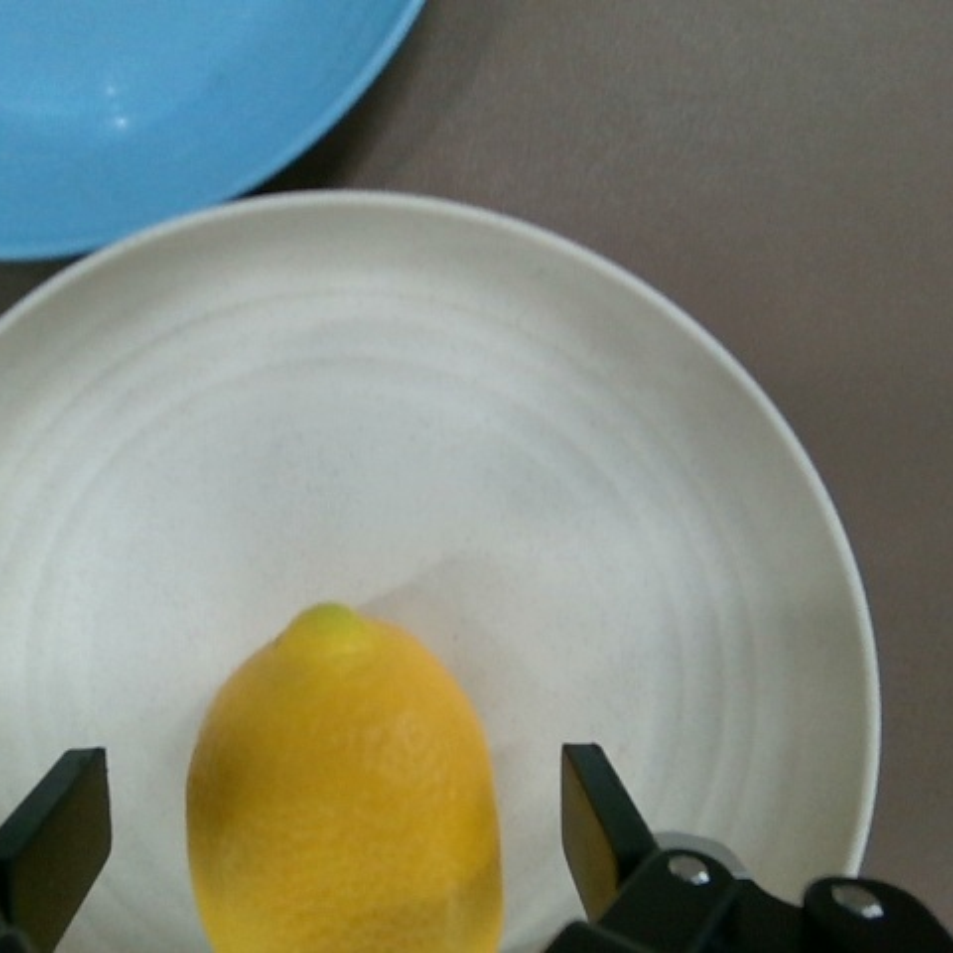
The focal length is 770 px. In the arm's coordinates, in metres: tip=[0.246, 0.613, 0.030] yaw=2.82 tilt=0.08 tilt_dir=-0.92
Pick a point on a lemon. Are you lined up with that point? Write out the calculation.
Lemon: at (344, 832)
Going straight down, the gripper lands at: (335, 759)
Error right in the image ≈ 0.006 m
Error up in the image ≈ -0.001 m
Image right, in the arm's axes = (cos(yaw), sin(yaw)) = (cos(2.82), sin(2.82)) = (-0.949, 0.316)
Image up, in the arm's axes = (-sin(yaw), cos(yaw)) = (-0.316, -0.949)
Move = error right × image right + error up × image up = 0.006 × (-0.949, 0.316) + (-0.001) × (-0.316, -0.949) = (-0.005, 0.003) m
Target = tip + move = (0.246, 0.613) + (-0.005, 0.003) = (0.241, 0.616) m
Length of the move = √((-0.005)² + 0.003²) = 0.006 m
Lined up (within 0.02 m)? 0.006 < 0.02, so yes
